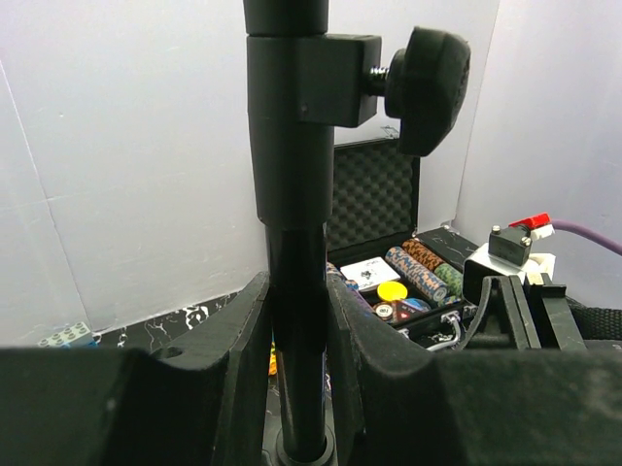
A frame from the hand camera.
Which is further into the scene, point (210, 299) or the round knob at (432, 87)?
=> point (210, 299)
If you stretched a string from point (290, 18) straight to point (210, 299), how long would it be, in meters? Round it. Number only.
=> 0.65
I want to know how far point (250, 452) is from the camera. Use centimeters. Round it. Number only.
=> 9
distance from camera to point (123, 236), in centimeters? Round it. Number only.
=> 57
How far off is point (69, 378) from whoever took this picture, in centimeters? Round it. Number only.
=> 3
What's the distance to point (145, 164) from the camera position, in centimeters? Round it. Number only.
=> 55
